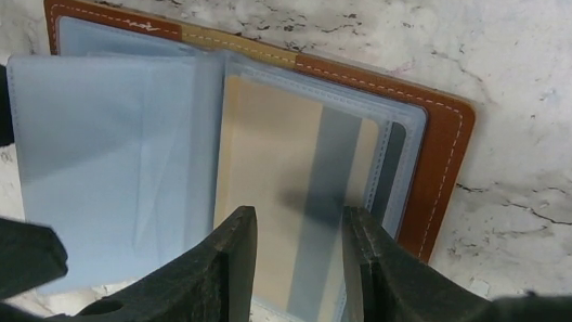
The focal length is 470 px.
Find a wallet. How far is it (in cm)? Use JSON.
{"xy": [182, 123], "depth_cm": 16.1}
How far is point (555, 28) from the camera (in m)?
0.12
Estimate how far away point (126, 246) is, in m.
0.17
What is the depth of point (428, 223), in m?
0.15
